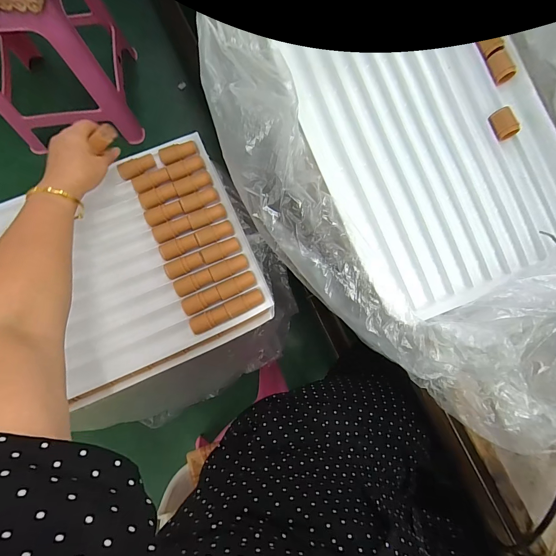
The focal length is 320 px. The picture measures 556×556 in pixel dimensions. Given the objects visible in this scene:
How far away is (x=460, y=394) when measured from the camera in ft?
1.056

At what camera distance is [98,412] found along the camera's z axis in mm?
783

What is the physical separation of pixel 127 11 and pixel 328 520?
64.62 inches

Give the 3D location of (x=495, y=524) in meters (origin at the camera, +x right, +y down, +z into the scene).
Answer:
(0.257, 0.291, 0.382)

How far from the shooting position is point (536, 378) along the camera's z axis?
1.164 feet

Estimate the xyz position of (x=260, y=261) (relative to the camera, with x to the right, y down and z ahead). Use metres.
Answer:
(-0.032, -0.030, 0.590)

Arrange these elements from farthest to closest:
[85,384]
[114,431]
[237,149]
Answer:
[114,431] > [85,384] > [237,149]

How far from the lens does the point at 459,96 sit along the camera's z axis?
1.428ft

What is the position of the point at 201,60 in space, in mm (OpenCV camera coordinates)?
(-81, -232, 344)

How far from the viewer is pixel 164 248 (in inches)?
19.26

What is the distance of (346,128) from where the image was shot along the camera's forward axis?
0.388m

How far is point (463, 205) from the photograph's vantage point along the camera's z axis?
0.395 metres

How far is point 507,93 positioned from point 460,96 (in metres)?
0.062

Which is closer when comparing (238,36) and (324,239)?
(324,239)

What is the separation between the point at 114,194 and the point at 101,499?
457 mm

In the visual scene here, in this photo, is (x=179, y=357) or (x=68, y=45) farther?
(x=68, y=45)

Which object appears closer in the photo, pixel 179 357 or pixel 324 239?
pixel 324 239

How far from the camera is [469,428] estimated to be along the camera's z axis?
0.342 m

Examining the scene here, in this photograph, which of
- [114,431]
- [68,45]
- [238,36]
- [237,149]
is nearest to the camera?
[237,149]

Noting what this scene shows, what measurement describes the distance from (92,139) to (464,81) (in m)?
0.504

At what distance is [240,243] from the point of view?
1.676 feet

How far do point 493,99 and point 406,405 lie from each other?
443mm

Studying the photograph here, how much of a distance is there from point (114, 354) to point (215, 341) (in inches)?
5.76
